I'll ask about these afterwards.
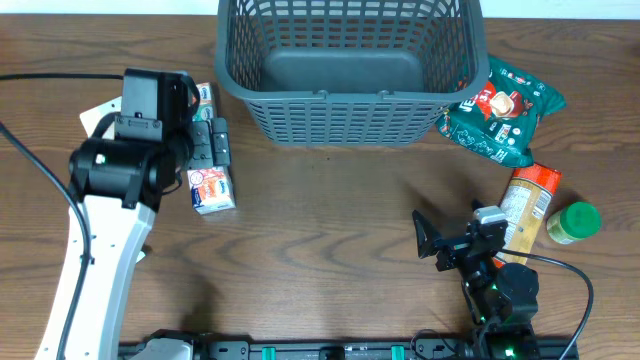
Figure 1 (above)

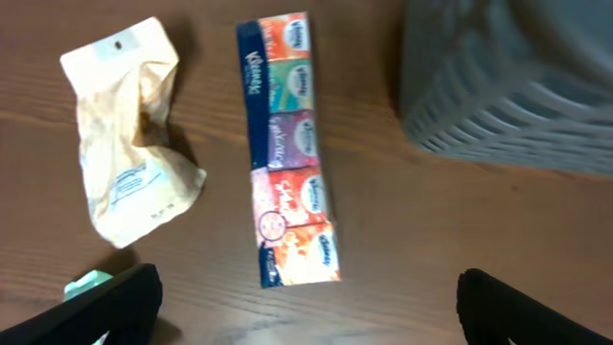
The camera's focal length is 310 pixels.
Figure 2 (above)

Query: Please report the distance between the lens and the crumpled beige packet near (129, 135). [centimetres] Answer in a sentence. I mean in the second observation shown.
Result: Measured from the camera, the crumpled beige packet near (129, 135) is 30cm away.
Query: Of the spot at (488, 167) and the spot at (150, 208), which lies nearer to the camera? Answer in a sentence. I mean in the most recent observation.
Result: In the depth comparison of the spot at (488, 167) and the spot at (150, 208), the closer one is the spot at (150, 208).
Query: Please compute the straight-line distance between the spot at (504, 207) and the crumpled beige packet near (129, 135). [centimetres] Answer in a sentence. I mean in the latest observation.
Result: distance from the spot at (504, 207) to the crumpled beige packet near (129, 135) is roughly 40cm
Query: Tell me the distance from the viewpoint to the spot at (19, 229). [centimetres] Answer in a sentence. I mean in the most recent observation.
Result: The distance between the camera and the spot at (19, 229) comes out to 34cm.
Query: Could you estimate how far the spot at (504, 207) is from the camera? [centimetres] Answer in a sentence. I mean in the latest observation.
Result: The camera sees the spot at (504, 207) at a depth of 34cm.
